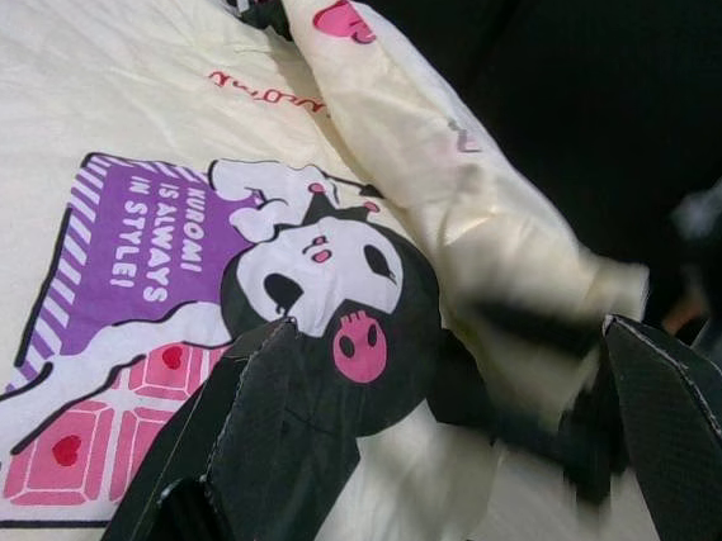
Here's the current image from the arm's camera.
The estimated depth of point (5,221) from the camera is 21.7 cm.
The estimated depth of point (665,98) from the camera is 79.1 cm.
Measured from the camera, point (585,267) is 26.7 cm away.
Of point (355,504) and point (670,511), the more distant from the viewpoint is point (355,504).
